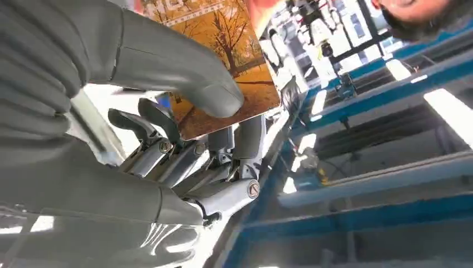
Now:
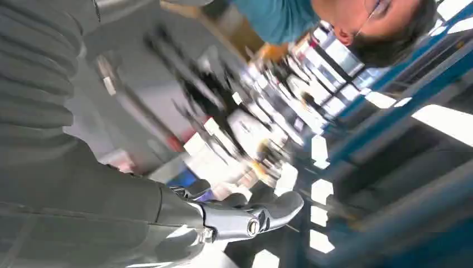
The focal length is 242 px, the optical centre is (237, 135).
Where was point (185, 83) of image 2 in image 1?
out of view
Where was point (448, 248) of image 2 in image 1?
[391, 218]
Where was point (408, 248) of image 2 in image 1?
[359, 209]
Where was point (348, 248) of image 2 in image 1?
[310, 195]
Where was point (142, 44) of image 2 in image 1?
out of view
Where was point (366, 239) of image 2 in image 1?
[328, 193]
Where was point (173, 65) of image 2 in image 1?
out of view
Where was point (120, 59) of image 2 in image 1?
out of view
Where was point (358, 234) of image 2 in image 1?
[323, 187]
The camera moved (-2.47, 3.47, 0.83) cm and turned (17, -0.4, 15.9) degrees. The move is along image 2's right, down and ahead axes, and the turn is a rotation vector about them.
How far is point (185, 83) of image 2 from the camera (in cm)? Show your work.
Same point in image 1: out of view, so can't triangulate
Depth by eye ≈ 224.6 cm
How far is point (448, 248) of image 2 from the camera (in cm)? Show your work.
Same point in image 1: (391, 218)
Lens distortion: small
With the camera's turn undone = (391, 218) rotated by (-17, 0.4, -15.9) degrees = (444, 253)
Parallax in y = 253 − 248 = 5 px, too small to triangulate
Depth by eye ≈ 168.8 cm
